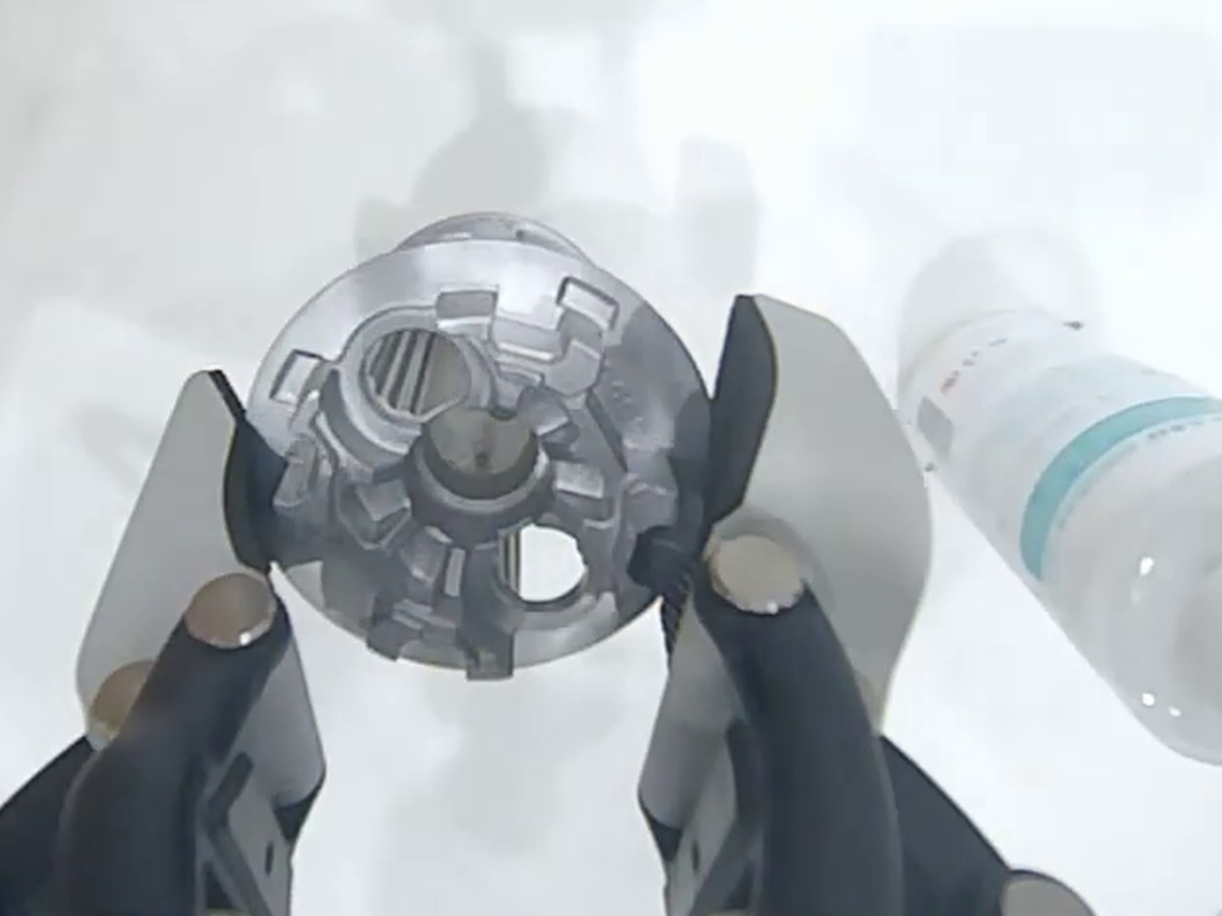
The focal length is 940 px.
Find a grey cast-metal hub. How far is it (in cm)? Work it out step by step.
Position in the image: (476, 398)
Endpoints: (321, 295), (638, 612)
Size in pixels = sqrt((638 - 321)^2 + (612 - 295)^2) = 448 px
Real size: about 5.5 cm
Distance from the camera = focal length * real size / size in pixels = 940 * 5.5 / 448 = 11.5 cm
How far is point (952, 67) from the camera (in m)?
0.18
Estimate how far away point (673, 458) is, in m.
0.11
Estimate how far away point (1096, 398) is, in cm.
14.1
